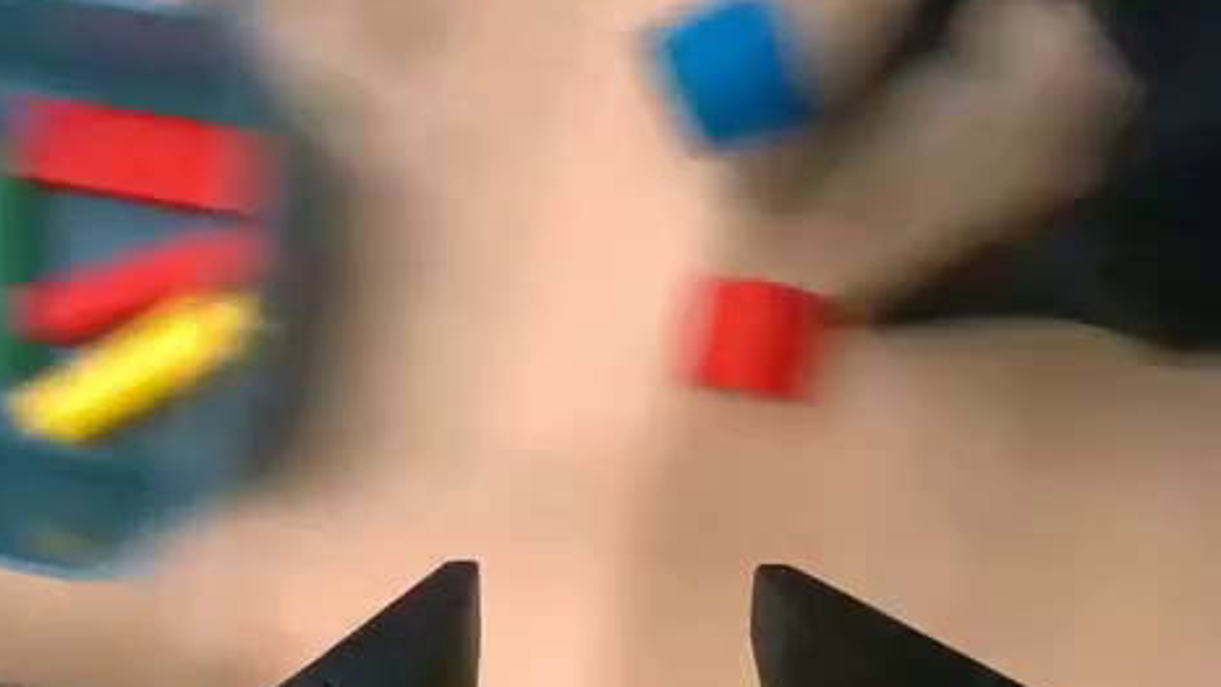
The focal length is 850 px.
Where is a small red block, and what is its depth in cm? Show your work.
Pixel: (92, 147)
Opposite edges: (133, 196), (146, 114)
Size in pixels = sqrt((146 - 133)**2 + (196 - 114)**2) = 83 px
True size ~ 2.5 cm
Distance from the camera = focal length * true size / size in pixels = 850 * 2.5 / 83 = 25.6 cm
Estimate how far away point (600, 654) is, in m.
0.26
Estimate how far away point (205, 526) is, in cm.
26.8
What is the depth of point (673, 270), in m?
0.25
